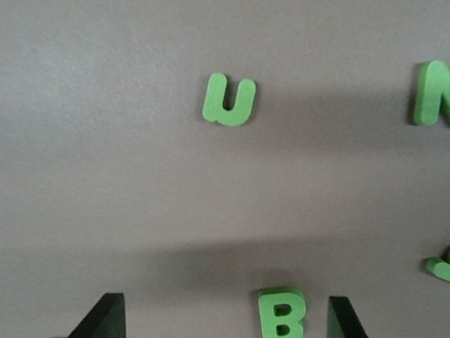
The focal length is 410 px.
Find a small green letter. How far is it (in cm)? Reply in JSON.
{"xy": [282, 306], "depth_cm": 22.3}
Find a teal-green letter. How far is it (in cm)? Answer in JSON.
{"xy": [436, 88], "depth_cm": 20.0}
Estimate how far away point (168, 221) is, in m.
0.217
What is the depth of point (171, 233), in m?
0.218
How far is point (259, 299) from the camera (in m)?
0.216
